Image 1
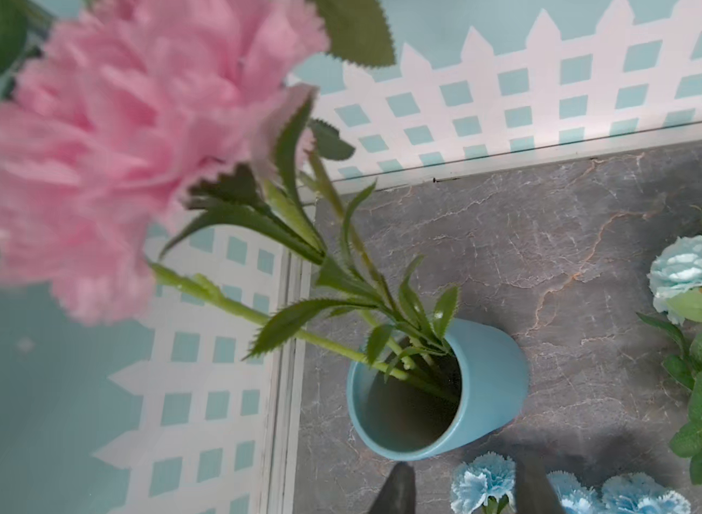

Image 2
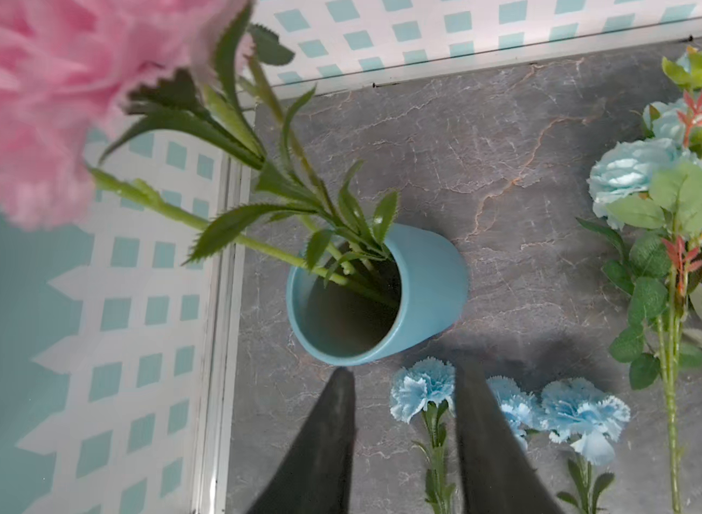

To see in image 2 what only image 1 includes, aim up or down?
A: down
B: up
B

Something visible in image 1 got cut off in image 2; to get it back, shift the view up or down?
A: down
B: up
B

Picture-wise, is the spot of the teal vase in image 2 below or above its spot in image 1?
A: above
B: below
A

